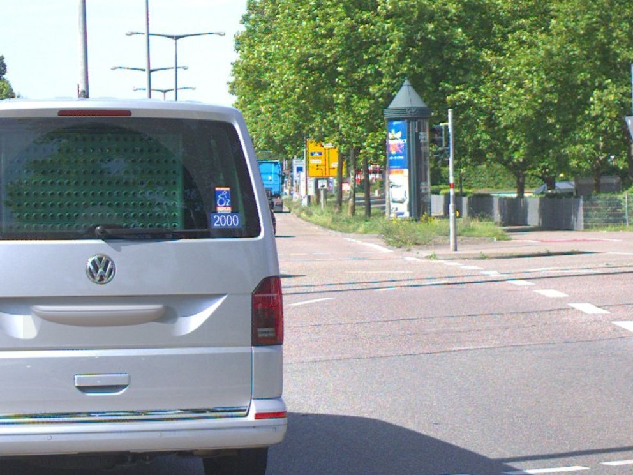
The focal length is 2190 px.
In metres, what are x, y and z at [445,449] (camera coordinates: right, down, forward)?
(0.76, 1.23, 12.87)

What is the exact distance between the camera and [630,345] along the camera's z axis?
67.8ft

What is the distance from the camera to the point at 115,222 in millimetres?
9512

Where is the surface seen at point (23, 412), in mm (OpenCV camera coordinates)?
(-1269, 752, 9427)

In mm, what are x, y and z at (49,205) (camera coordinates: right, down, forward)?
(-1181, -142, 9643)

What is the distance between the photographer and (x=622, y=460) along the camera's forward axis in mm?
12405

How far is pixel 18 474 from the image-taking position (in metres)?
9.49

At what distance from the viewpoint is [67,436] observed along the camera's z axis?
9487mm

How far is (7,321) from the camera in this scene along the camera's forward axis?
946 cm

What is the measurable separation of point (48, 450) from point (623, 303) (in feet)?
57.2

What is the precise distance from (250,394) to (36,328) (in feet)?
3.27

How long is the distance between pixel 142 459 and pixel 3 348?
770 millimetres

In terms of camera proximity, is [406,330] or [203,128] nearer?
[203,128]

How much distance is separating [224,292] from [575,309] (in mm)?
16017

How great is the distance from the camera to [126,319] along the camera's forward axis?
9.60m

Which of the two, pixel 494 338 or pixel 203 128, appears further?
pixel 494 338

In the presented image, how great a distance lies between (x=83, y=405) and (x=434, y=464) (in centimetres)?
323

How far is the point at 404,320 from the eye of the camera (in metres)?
24.1

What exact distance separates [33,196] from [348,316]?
609 inches

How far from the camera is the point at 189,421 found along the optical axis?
9.64 meters
